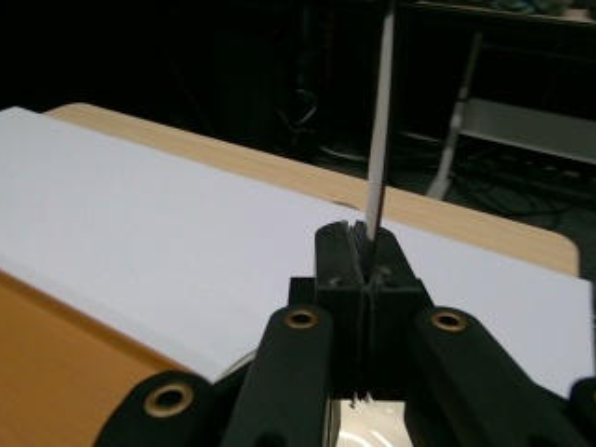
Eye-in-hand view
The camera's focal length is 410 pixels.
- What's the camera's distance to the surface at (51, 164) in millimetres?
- Somewhere near 508 mm.
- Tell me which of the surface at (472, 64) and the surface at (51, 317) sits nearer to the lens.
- The surface at (51, 317) is nearer the lens.
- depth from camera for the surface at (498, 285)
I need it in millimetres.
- Estimated at 346 mm.
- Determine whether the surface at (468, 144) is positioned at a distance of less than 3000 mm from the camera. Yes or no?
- Yes.
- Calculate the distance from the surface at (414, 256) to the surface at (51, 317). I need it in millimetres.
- ~307 mm
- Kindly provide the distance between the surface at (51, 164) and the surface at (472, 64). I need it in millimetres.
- The distance is about 1398 mm.
